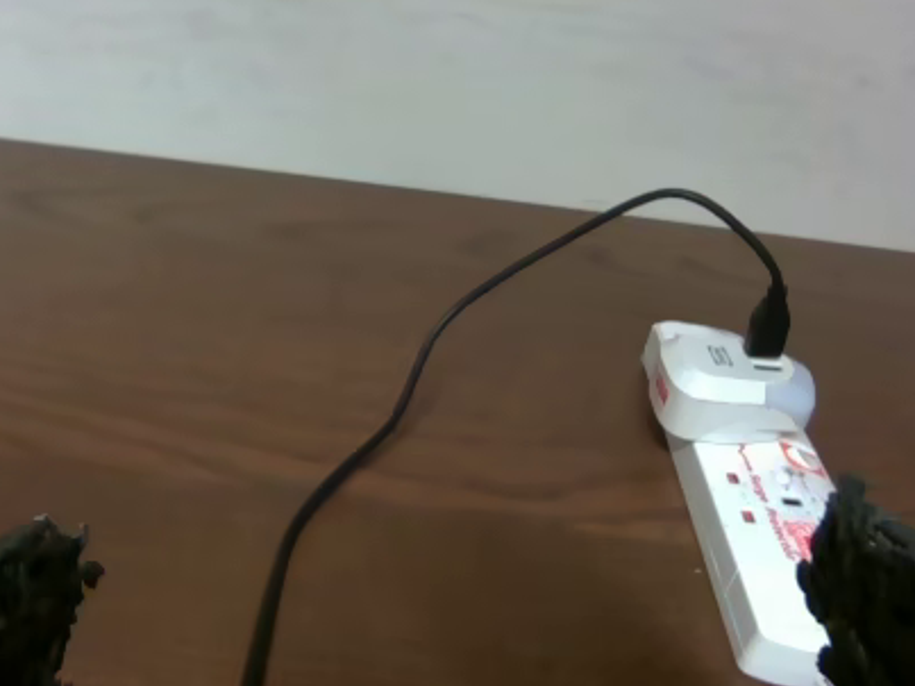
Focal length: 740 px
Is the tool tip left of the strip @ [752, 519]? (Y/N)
Y

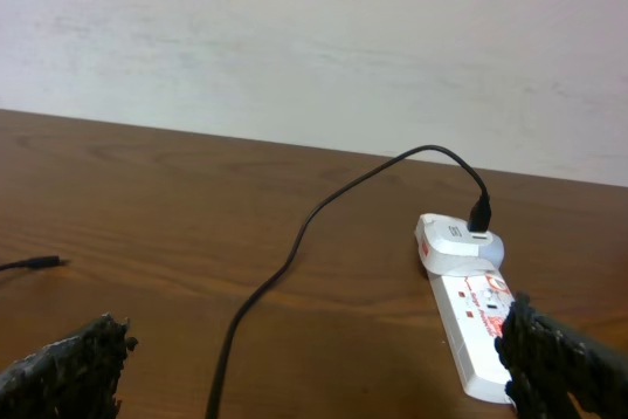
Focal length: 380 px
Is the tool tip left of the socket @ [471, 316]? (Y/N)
Y

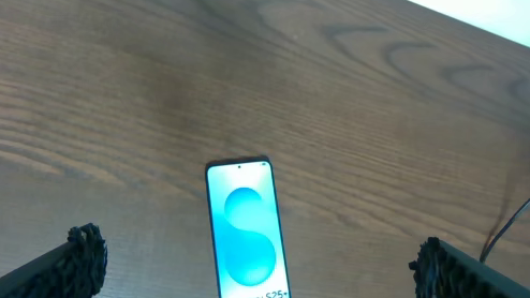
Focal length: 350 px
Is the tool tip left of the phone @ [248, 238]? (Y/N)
N

